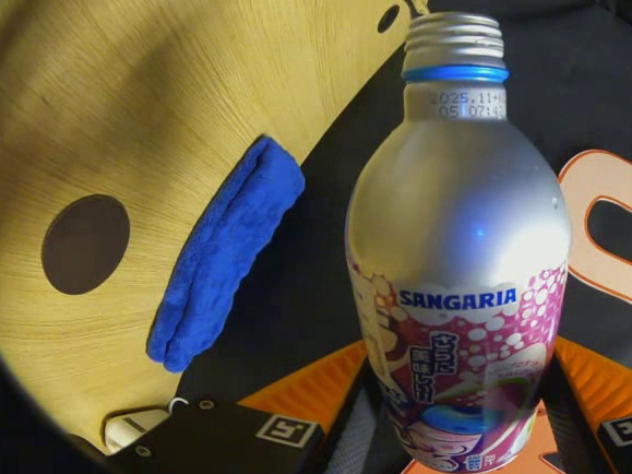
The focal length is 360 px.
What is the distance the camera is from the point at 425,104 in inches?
3.04

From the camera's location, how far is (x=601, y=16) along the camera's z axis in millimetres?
359

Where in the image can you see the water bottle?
[456, 261]

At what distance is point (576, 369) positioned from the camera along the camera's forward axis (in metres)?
0.085

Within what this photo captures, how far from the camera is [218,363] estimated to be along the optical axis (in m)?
0.489

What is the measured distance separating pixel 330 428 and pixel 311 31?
365 mm

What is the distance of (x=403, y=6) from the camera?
0.397 m

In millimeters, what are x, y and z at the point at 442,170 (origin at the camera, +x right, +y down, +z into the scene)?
(27, -16, 71)

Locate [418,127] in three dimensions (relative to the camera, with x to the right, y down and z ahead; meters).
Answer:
(0.024, -0.031, 0.079)

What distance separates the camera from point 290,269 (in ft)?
1.556

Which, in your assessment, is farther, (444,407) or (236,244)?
(236,244)

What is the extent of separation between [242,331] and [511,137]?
475mm

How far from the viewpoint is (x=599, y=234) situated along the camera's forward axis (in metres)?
0.377

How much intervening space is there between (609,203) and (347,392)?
0.512 m

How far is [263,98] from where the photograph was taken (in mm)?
335

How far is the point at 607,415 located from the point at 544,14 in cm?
67.9

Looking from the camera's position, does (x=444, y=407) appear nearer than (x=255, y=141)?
Yes

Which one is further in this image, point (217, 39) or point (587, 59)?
point (587, 59)
